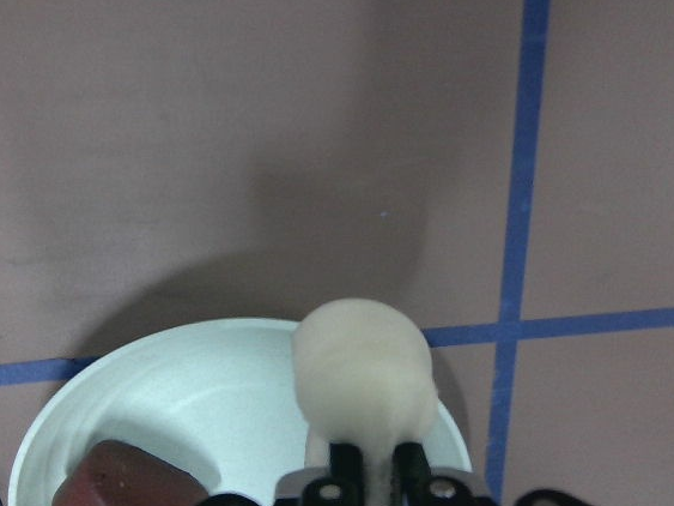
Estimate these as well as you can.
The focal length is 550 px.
Let me know the depth of pixel (128, 108).
=> 222 mm
Pixel (620, 164): more than 560 mm from the lens or not? True or false?
=> False
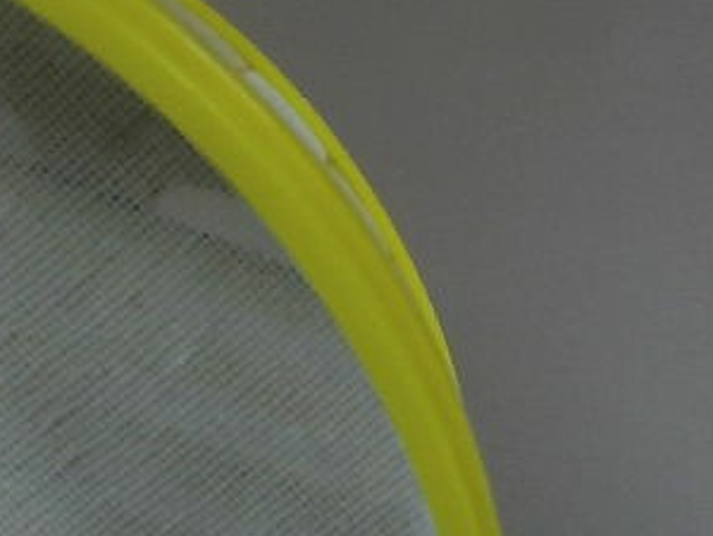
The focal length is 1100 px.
Let me know the depth of pixel (346, 453).
=> 153 mm
Pixel (284, 463): more than 66 mm from the lens or not? True or false?
=> True
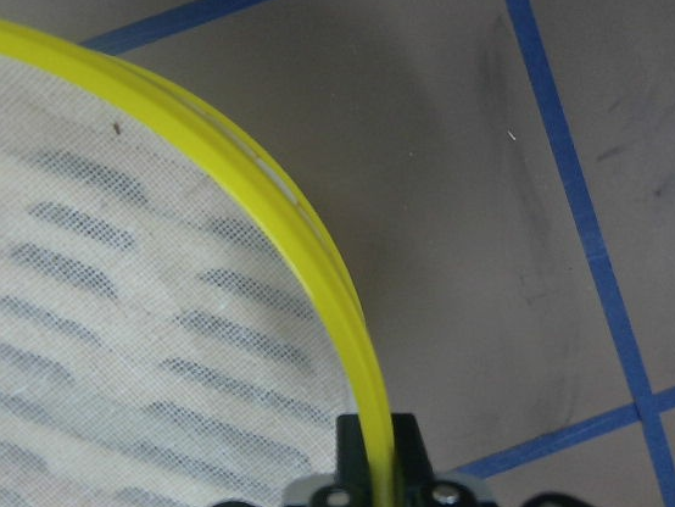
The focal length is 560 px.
Let me know the depth of pixel (34, 77).
=> 140 mm
Pixel (453, 276): more than 110 mm from the lens or not? True or false?
=> True
